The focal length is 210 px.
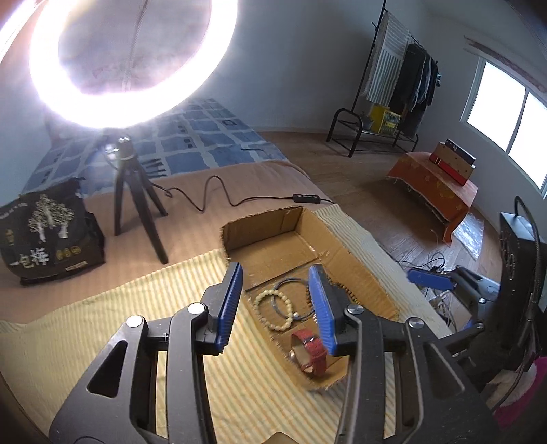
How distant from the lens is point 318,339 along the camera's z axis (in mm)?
205

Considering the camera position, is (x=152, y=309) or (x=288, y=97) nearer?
(x=152, y=309)

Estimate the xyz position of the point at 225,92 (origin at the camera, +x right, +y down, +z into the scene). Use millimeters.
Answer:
(-373, -943, 1382)

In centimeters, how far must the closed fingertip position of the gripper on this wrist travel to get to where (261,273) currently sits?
20.3

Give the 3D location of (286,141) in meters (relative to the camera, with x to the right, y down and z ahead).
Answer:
(0.105, -0.634, 1.729)

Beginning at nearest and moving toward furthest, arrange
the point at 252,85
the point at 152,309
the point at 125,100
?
the point at 125,100 → the point at 152,309 → the point at 252,85

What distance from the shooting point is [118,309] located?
22.1 cm

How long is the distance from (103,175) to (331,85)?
6.781 ft

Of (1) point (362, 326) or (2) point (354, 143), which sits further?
(2) point (354, 143)

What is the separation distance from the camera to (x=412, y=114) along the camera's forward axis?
182.9cm

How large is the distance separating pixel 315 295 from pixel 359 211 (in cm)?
115.3

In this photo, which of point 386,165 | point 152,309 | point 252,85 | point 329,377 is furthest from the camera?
point 386,165

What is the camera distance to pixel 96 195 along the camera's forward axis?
0.380m

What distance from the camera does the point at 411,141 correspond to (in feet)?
7.679

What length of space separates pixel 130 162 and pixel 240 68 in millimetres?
1490

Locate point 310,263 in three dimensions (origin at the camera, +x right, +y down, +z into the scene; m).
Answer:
(0.064, 0.085, 0.361)

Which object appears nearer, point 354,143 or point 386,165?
point 354,143

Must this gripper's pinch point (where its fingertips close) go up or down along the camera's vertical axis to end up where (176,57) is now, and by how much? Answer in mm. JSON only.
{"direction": "up", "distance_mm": 222}

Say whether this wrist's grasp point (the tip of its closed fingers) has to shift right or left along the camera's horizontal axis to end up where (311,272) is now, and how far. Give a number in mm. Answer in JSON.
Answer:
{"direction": "right", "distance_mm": 21}

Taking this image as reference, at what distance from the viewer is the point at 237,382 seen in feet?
0.648

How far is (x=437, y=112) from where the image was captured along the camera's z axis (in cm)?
195.7

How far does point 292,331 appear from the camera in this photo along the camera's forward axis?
26.2 centimetres

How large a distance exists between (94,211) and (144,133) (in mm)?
498

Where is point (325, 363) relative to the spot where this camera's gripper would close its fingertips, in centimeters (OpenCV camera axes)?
(5.9, 13.2, 6.0)

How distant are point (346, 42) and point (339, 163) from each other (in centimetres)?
130.7

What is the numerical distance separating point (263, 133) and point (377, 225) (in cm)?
123.8

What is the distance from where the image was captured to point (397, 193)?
1463 mm
